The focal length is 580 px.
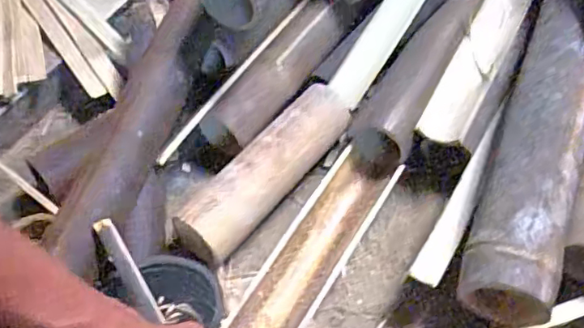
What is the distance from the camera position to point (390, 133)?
699mm

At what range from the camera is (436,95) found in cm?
71.1

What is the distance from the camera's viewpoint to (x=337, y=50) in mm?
740

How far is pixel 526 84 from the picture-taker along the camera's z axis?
0.683 metres

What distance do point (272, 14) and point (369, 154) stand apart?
0.699 feet

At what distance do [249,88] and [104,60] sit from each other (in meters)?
0.193

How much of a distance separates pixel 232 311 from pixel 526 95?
1.345 feet

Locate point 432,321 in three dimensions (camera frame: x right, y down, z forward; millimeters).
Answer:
(147, 164, 609)

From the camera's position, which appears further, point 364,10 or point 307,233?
point 364,10

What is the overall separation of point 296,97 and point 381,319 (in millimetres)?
278

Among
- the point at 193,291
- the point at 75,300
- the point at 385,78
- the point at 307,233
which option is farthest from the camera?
the point at 385,78

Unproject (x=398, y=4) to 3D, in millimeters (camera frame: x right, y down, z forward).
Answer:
(136, -204, 749)

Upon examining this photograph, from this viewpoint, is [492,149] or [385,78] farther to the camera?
[385,78]

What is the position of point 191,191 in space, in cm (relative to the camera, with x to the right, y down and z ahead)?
(-11.4, 3.1, 65.2)

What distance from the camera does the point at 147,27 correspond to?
0.700 metres

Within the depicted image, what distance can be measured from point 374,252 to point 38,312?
0.396 metres

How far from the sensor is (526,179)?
1.889 ft

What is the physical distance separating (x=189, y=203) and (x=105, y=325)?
0.677ft

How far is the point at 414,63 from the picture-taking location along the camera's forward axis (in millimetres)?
737

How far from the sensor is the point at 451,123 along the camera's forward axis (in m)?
0.686

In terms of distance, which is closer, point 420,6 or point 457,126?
point 457,126

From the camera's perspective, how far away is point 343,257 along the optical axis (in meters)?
0.618

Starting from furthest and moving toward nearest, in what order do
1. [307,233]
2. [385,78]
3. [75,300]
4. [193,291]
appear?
[385,78] → [307,233] → [193,291] → [75,300]
